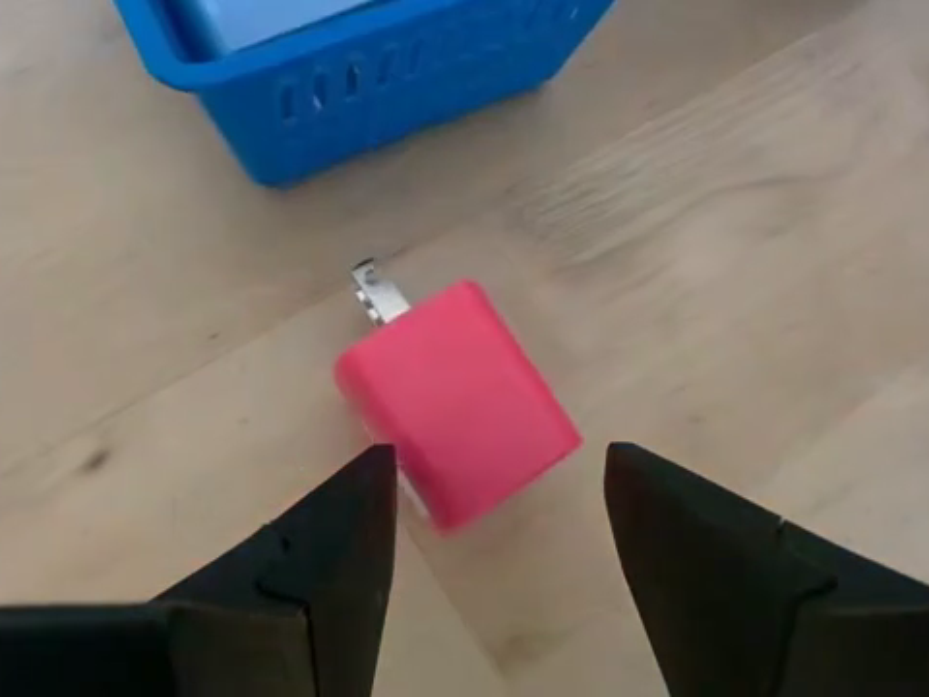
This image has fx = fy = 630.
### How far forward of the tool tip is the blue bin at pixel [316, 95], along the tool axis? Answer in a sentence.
To be level with the blue bin at pixel [316, 95], the gripper must still advance 0.041 meters.

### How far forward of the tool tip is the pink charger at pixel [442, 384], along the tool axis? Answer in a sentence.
To be level with the pink charger at pixel [442, 384], the gripper must still advance 0.006 meters.

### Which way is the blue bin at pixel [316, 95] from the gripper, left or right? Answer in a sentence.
With respect to the fingers, the blue bin at pixel [316, 95] is located on the left.

